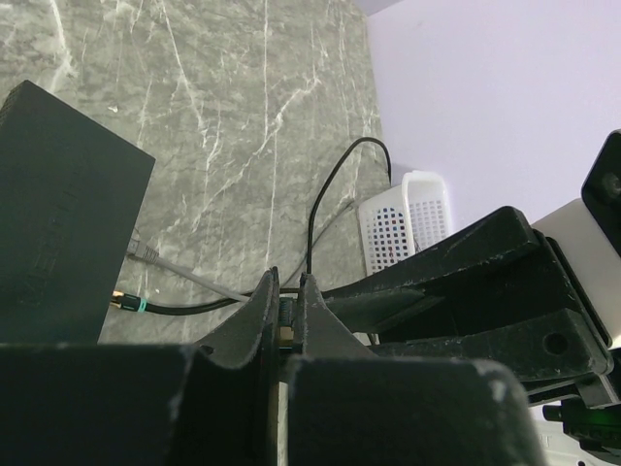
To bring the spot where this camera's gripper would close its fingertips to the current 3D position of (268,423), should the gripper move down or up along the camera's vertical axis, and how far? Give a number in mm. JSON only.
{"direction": "down", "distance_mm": 17}

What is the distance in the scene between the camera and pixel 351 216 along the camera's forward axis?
0.653 metres

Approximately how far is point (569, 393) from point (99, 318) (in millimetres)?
276

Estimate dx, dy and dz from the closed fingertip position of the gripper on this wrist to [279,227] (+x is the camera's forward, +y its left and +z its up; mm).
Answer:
(337, 31, 28)

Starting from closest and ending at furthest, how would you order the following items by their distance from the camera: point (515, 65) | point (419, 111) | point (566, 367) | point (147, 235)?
point (566, 367) → point (147, 235) → point (515, 65) → point (419, 111)

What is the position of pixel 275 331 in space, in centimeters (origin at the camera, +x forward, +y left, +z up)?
(9.1, 0.8, -2.3)

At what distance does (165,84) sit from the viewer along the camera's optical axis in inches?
14.18

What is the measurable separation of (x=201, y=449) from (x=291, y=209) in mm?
473

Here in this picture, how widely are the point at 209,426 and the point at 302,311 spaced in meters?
0.060

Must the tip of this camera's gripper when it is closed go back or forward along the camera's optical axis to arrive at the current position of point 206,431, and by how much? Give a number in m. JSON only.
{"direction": "back", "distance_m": 0.107}

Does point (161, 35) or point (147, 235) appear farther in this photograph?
point (161, 35)

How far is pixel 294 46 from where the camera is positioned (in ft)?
1.822

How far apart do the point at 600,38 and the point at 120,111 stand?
2.436ft

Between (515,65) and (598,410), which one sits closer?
(598,410)

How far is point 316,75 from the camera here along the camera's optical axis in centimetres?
60.1

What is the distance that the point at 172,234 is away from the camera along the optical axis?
351 mm

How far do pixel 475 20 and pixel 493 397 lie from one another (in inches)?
33.86

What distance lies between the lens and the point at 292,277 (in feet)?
1.626

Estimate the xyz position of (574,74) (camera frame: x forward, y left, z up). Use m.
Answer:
(0.647, -0.457, 0.277)

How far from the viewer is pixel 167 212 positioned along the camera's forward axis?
0.348 meters

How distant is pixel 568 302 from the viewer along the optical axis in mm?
142

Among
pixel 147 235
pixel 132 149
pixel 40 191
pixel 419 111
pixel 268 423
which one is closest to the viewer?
pixel 268 423

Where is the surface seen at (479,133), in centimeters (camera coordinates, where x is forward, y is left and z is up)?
(74.0, -33.4, 20.0)

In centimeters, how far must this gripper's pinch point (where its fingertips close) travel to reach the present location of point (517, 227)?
9.3

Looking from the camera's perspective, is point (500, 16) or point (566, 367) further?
point (500, 16)

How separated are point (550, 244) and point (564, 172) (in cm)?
63.3

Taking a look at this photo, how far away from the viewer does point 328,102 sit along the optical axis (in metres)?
0.627
